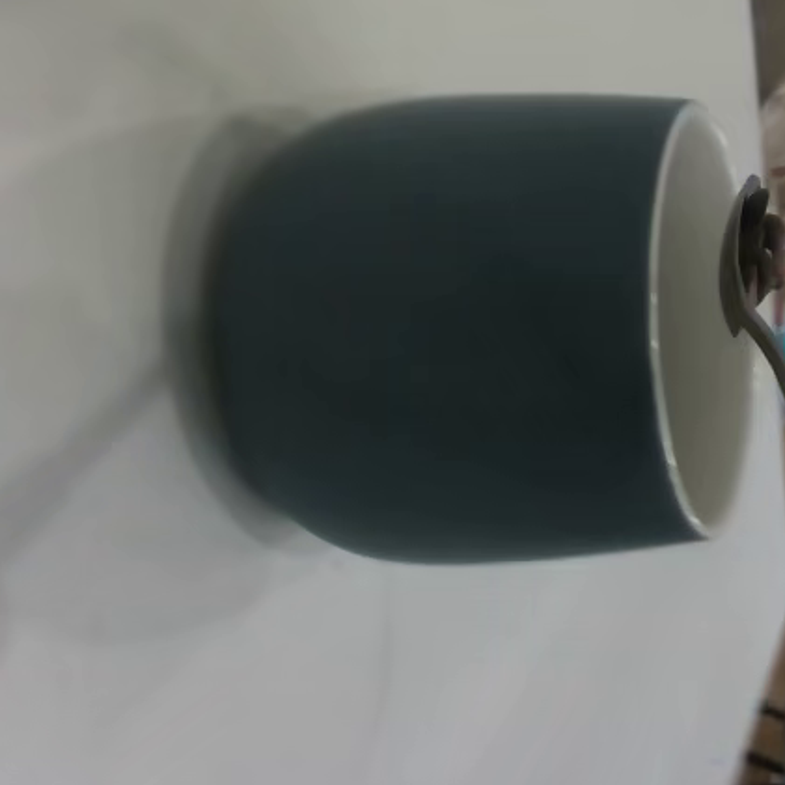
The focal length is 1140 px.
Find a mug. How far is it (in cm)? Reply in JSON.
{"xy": [476, 360], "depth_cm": 18.5}
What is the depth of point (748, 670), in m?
0.681
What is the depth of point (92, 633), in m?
0.195
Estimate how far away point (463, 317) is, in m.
0.185
